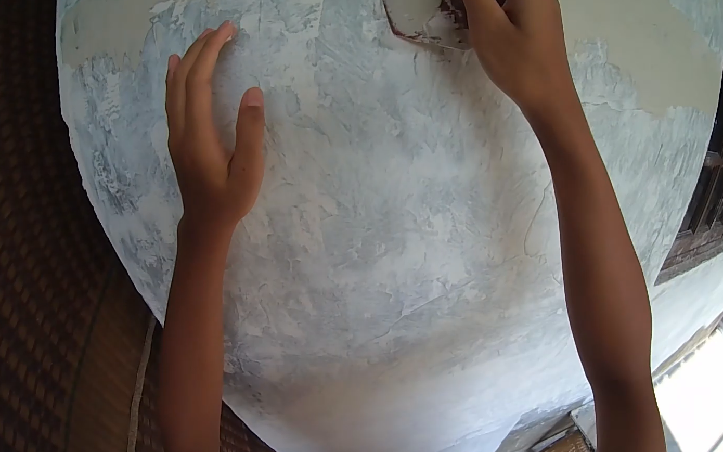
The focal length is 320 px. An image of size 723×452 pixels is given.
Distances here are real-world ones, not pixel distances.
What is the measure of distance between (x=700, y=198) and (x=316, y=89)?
2.844 feet

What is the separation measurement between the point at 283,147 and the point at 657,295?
2.776 feet

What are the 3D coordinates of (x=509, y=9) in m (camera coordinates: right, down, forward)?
(0.081, -0.133, 0.144)

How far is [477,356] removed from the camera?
0.48 meters

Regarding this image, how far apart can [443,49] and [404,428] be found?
2.312 ft

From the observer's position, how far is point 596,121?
0.27 metres

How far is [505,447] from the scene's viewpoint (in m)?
0.97

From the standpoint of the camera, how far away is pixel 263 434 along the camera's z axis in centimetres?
53.4

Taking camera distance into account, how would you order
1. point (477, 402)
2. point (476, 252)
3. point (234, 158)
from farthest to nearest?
point (477, 402)
point (476, 252)
point (234, 158)

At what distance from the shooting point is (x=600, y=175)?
169 millimetres

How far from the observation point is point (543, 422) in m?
0.86

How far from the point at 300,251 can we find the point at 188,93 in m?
0.19

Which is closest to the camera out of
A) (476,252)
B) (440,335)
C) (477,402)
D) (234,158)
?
(234,158)

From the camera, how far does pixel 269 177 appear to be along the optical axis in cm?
26.7

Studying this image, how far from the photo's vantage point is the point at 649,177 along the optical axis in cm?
32.1

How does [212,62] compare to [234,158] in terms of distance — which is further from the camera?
[234,158]

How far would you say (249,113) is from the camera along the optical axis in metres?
0.19

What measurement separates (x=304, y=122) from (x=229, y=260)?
157 mm

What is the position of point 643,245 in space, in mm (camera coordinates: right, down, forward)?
(492, 24, 399)

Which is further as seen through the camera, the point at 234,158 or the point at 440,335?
the point at 440,335

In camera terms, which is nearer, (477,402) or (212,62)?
(212,62)

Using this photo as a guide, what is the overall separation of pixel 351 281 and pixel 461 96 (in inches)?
8.62

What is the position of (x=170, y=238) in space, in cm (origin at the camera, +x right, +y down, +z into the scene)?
(-19.4, 0.9, 28.1)
